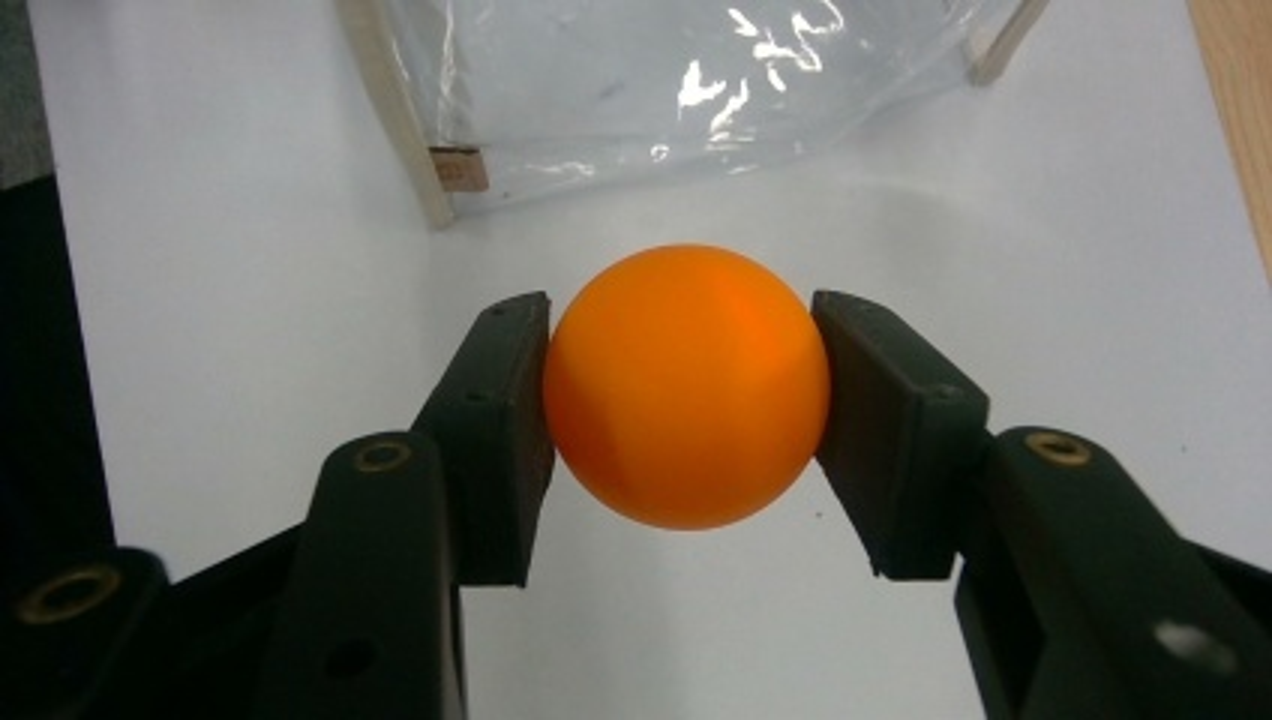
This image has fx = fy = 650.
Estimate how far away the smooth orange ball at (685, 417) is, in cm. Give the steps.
Real size ≈ 4.1 cm
Opposite edges: (685, 247), (685, 526)
Apparent size = 526 - 247 = 279 px
Distance = focal length * real size / apparent size = 650 * 4.1 / 279 = 9.6 cm
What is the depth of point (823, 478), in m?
0.271
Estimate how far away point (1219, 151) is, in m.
0.275
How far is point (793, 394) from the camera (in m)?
0.090
